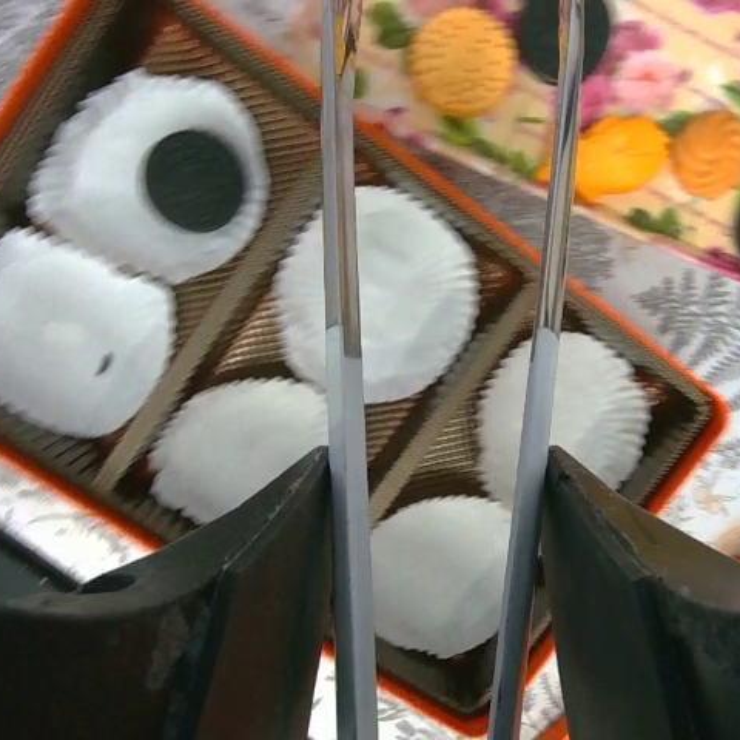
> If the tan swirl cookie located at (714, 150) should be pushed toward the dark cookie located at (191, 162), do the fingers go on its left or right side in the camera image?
right
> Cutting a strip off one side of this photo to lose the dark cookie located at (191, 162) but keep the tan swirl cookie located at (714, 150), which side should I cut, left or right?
left
